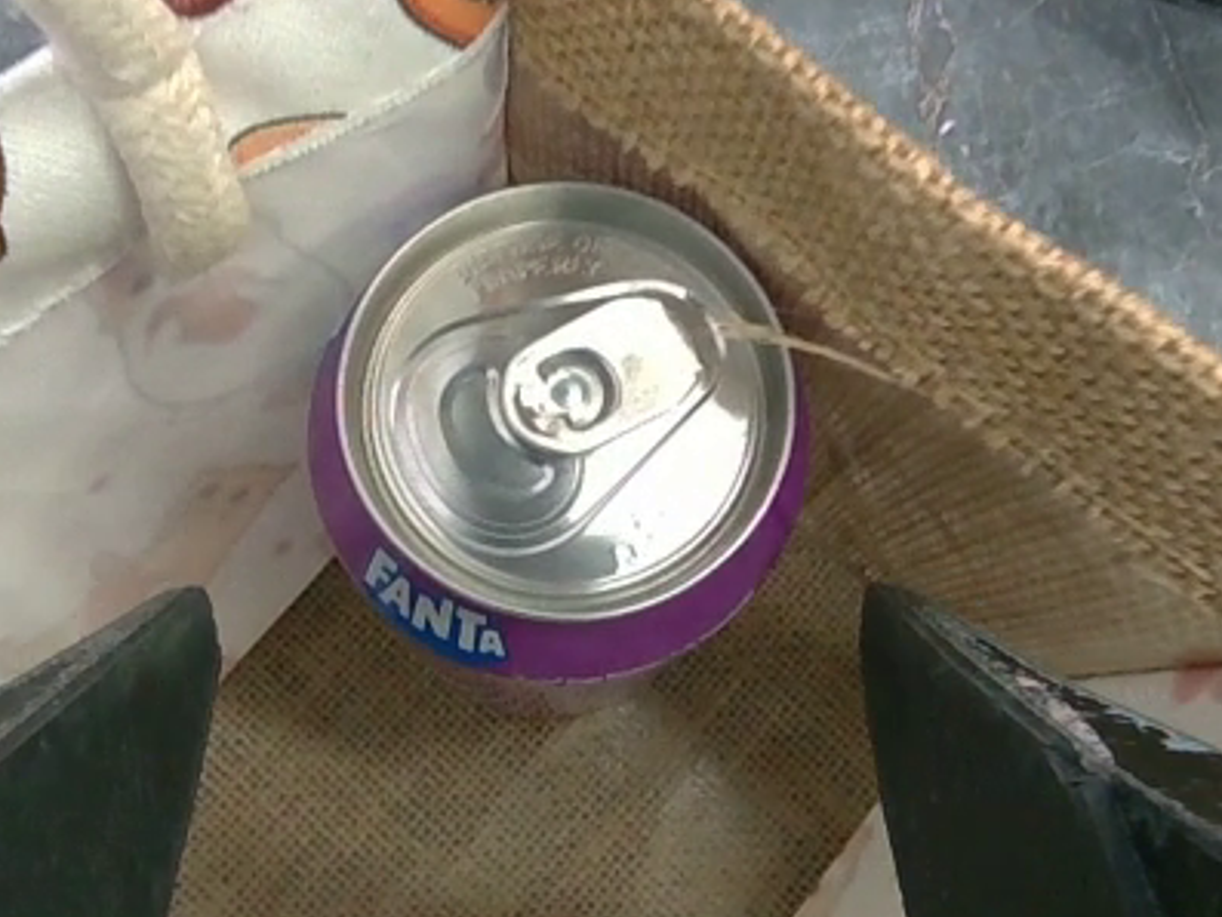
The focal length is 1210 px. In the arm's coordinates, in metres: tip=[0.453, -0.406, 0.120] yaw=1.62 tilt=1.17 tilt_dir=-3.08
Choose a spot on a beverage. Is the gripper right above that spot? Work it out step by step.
Beverage: pixel (558, 435)
Spot straight below the gripper: (532, 611)
Gap right in the picture: about 0.004 m
Gap up in the picture: about 0.018 m
Picture right, in the arm's axes = (cos(yaw), sin(yaw)) = (cos(1.62), sin(1.62)) = (-0.049, 0.999)
Picture up, in the arm's axes = (-sin(yaw), cos(yaw)) = (-0.999, -0.049)
Move = gap right * picture right + gap up * picture up = 0.004 * (-0.049, 0.999) + 0.018 * (-0.999, -0.049) = (-0.018, 0.003) m
New position = tip + move = (0.453, -0.406) + (-0.018, 0.003) = (0.435, -0.403) m
Length of the move = sqrt((-0.018)^2 + 0.003^2) = 0.018 m
Lined up (within 0.02 m)? 0.018 < 0.02, so yes
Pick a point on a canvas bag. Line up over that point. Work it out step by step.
Canvas bag: pixel (995, 306)
Spot straight below the gripper: (532, 611)
Gap right in the picture: about 0.047 m
Gap up in the picture: about 0.024 m
Picture right, in the arm's axes = (cos(yaw), sin(yaw)) = (cos(1.62), sin(1.62)) = (-0.049, 0.999)
Picture up, in the arm's axes = (-sin(yaw), cos(yaw)) = (-0.999, -0.049)
Move = gap right * picture right + gap up * picture up = 0.047 * (-0.049, 0.999) + 0.024 * (-0.999, -0.049) = (-0.026, 0.046) m
New position = tip + move = (0.453, -0.406) + (-0.026, 0.046) = (0.427, -0.360) m
Length of the move = sqrt((-0.026)^2 + 0.046^2) = 0.053 m
Lined up before moving (within 0.02 m)? 0.053 >= 0.02, so no
